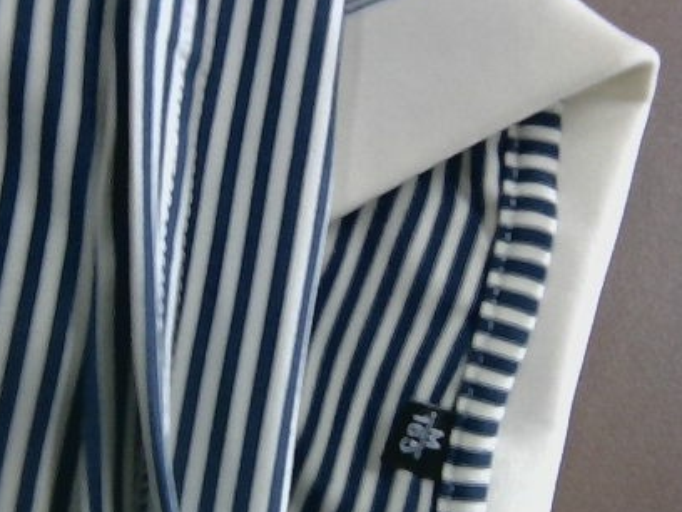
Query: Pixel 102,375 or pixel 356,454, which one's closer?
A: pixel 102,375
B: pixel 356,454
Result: A
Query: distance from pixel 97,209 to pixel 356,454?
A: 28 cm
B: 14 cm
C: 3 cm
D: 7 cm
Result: D
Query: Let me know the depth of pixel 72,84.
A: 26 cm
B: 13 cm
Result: B
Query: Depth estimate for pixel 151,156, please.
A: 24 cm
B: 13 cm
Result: B
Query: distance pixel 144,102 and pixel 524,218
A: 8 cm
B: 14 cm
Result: A
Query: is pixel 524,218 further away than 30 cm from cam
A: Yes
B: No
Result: B
